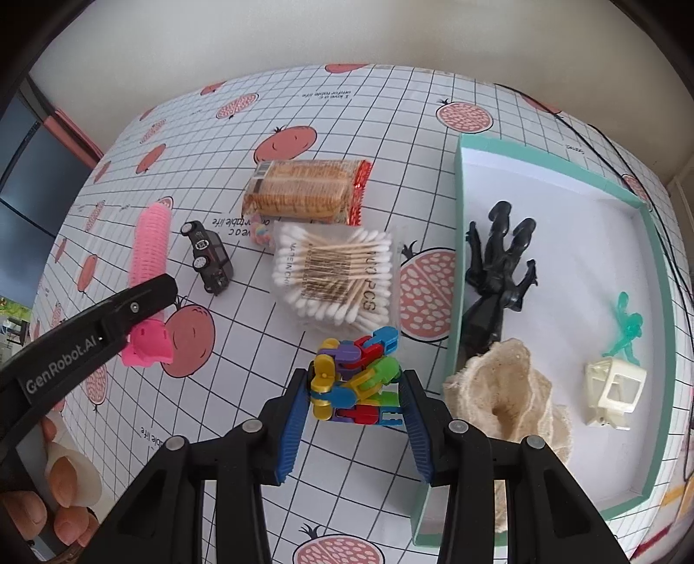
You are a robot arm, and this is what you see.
Question: Does the multicoloured block toy stretch wider than 0.8 in?
Answer: yep

Question: Along the viewing direction, how far away is the multicoloured block toy? A rough figure will do. Tell me briefly.
Answer: Looks like 4 in.

